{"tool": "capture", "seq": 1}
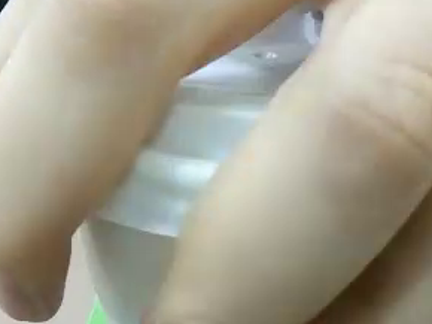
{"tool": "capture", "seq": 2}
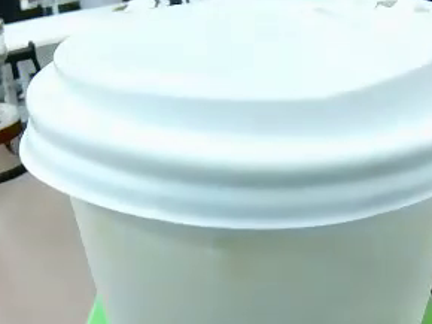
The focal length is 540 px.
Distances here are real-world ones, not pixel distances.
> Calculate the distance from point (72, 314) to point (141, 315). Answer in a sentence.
The vector from point (72, 314) to point (141, 315) has a length of 28.3 centimeters.
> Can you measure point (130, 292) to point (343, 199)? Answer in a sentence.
Measured point to point, point (130, 292) and point (343, 199) are 3.8 centimeters apart.
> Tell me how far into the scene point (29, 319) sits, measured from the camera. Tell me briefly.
Point (29, 319) has a depth from the camera of 34.3 centimeters.
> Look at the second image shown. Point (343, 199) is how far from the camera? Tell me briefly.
From the lens, point (343, 199) is about 6.5 centimeters away.
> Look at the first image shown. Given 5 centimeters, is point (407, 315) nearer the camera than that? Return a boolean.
False
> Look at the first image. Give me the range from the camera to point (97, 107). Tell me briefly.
Looking through the camera, point (97, 107) is about 6.6 centimeters away.
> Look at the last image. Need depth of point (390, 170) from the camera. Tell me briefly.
Looking through the camera, point (390, 170) is about 6.5 centimeters away.
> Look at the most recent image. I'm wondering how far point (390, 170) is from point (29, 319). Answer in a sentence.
The direct distance between point (29, 319) and point (390, 170) works out to 33.2 centimeters.
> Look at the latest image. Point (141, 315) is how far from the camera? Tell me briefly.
The camera's distance to point (141, 315) comes out to 8.6 centimeters.
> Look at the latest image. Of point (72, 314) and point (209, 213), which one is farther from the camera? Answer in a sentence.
Of the pair point (209, 213) and point (72, 314), the one farther out is point (72, 314).
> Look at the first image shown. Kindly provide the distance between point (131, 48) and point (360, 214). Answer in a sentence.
The actual distance between point (131, 48) and point (360, 214) is close to 3.4 centimeters.
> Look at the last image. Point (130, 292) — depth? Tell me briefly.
The distance from the camera to point (130, 292) is 8.4 centimeters.
